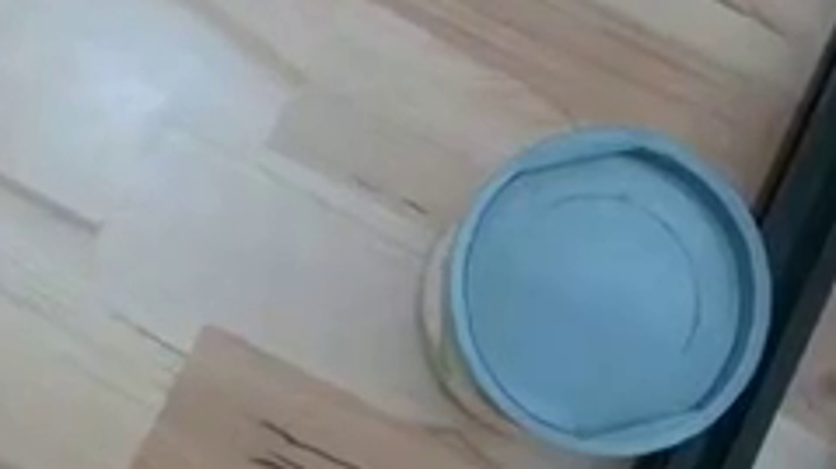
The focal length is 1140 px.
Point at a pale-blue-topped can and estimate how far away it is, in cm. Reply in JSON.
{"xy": [603, 299], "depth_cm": 22.6}
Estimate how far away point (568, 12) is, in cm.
28.1
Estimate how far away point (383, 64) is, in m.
0.274
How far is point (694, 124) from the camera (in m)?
0.283
